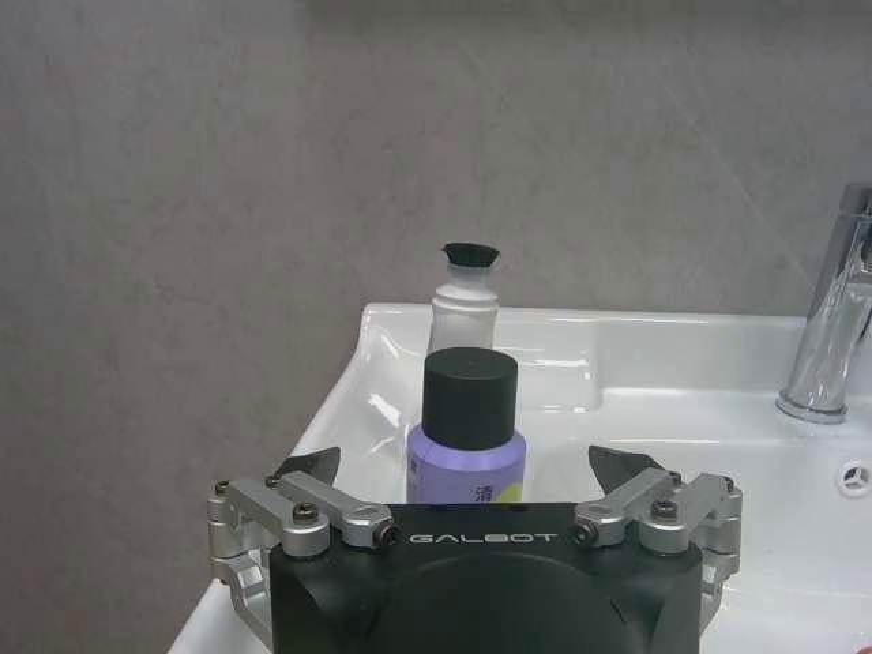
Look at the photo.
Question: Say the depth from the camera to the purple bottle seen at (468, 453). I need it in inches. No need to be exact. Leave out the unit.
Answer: 7

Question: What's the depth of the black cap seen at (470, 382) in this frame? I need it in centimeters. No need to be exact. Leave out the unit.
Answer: 18

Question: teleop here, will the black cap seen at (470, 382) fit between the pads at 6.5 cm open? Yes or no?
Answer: yes

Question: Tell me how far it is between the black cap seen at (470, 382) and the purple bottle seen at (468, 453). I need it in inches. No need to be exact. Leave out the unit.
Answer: 1

